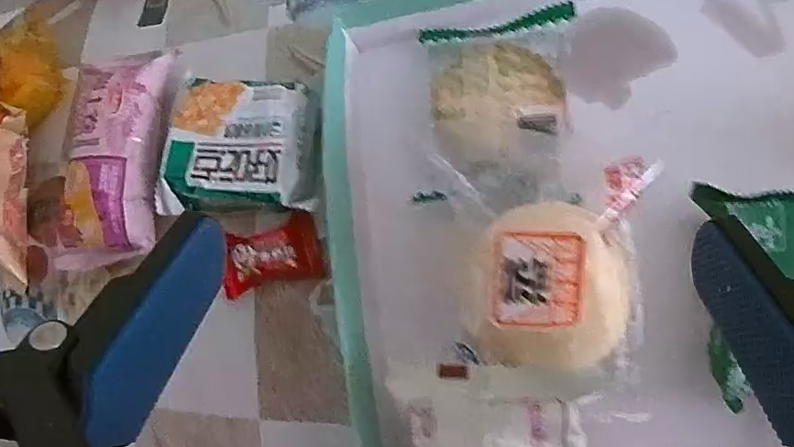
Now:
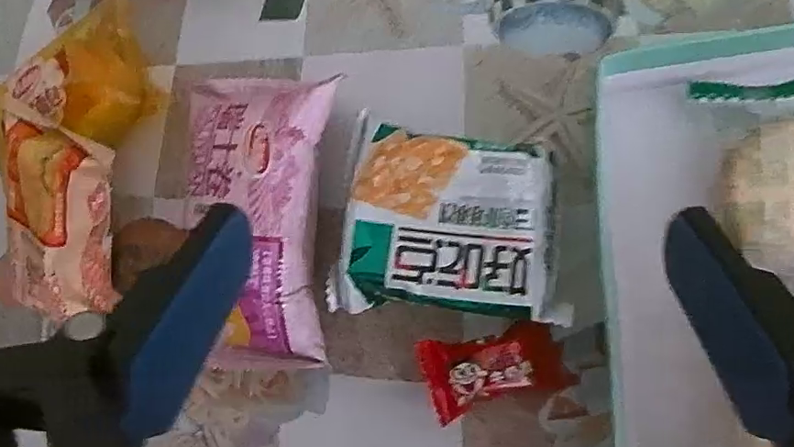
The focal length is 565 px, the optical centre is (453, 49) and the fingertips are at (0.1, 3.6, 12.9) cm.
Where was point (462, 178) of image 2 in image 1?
[240, 105]
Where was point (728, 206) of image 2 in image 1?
[436, 114]
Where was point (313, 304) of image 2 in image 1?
[148, 210]
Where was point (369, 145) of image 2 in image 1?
[186, 92]
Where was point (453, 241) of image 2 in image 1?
[232, 149]
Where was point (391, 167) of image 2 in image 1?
[196, 103]
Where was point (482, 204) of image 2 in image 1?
[252, 121]
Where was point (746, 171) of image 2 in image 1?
[449, 85]
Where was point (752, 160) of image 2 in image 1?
[454, 76]
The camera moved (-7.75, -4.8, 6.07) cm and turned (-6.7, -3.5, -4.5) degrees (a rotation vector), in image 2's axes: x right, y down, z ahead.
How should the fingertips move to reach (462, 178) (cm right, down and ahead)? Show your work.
Match in image 1: (240, 105)
Lens distortion: too large to triangulate
Estimated depth ≈ 16.6 cm
Right of the camera = (x - centre x) × depth / focal length = (462 - 453) × 16.6 / 565 = 0.3 cm
Down from the camera = (y - centre y) × depth / focal length = (178 - 49) × 16.6 / 565 = 3.8 cm
Offset = (right, down, depth) - fingertips = (0.3, 3.8, 16.6) - (0.1, 3.6, 12.9) = (0.2, 0.2, 3.7) cm
Would closing now pinch that exact spot? no
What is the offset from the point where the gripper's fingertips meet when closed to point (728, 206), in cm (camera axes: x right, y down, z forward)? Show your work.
Match in image 1: (436, 114)
Lens distortion: too large to triangulate
Estimated depth ≈ 15.2 cm
Right of the camera ≈ 8.3 cm
Down from the camera ≈ 4.8 cm
Offset = (right, down, depth) - fingertips = (8.3, 4.8, 15.2) - (0.1, 3.6, 12.9) = (8.2, 1.2, 2.3) cm
Would closing now pinch that exact spot? no
